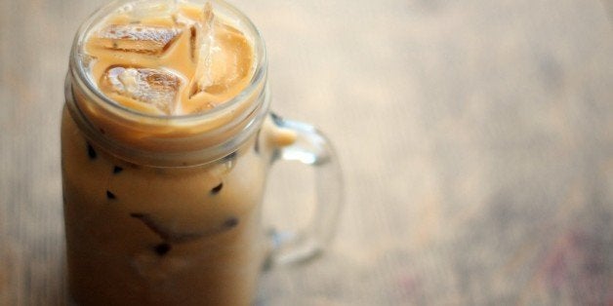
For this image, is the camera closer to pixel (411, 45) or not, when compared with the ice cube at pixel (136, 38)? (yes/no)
No.
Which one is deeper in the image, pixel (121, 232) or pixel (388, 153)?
Pixel (388, 153), it's more distant.
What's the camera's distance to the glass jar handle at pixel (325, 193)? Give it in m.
Somewhere near 0.520 m.
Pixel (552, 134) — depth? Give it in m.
0.602 m or so.
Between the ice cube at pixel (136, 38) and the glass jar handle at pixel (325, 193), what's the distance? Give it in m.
~0.116 m
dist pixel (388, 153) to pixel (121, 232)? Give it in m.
Looks like 0.168 m.
